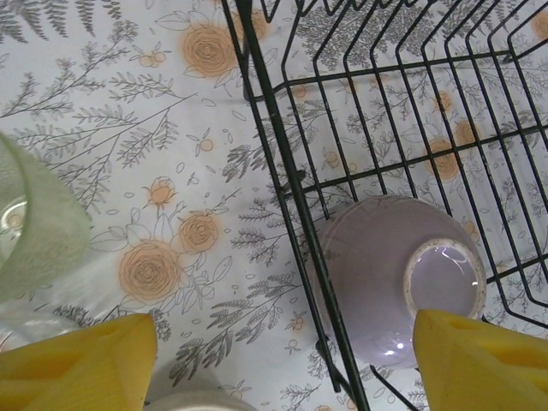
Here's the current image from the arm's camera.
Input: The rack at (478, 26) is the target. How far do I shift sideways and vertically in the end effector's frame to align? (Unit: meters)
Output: To center the rack at (478, 26) on the tool axis, the gripper moves 0.191m right and 0.089m up.
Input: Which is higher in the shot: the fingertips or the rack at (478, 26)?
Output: In the shot, the rack at (478, 26) appears higher than the fingertips.
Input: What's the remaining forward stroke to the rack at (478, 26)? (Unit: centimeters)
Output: The remaining forward travel before the fingers are even with the rack at (478, 26) is 29.2cm.
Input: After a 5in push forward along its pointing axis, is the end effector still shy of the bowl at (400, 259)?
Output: no
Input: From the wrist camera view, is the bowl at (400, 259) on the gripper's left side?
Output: no
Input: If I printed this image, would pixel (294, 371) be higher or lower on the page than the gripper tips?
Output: Pixel (294, 371) is lower in the image.
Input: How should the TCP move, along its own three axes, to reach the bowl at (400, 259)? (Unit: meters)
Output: In the end effector's own frame, reaching the bowl at (400, 259) takes a move of 0.062m right, 0.029m down and 0.075m forward.
